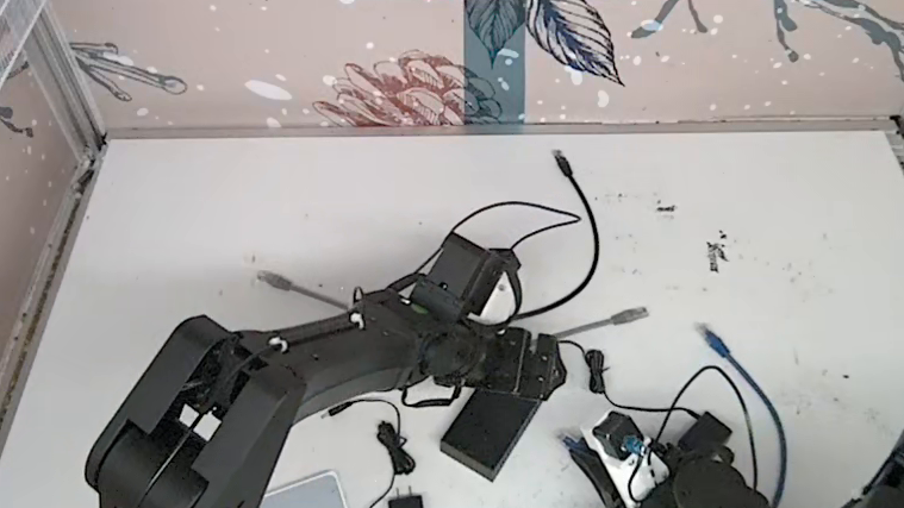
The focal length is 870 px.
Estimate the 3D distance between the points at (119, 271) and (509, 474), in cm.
54.9
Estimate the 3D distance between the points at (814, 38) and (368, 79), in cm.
62.2
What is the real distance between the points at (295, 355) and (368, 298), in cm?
15.6
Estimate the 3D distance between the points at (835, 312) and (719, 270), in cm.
14.4
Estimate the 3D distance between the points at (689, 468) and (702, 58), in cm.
67.6
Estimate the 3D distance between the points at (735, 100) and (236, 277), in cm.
75.2
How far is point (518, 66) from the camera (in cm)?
123.1
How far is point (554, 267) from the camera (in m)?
1.090
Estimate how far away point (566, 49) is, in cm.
121.0
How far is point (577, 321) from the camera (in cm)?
103.7
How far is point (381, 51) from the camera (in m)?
1.203
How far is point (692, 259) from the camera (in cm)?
110.0
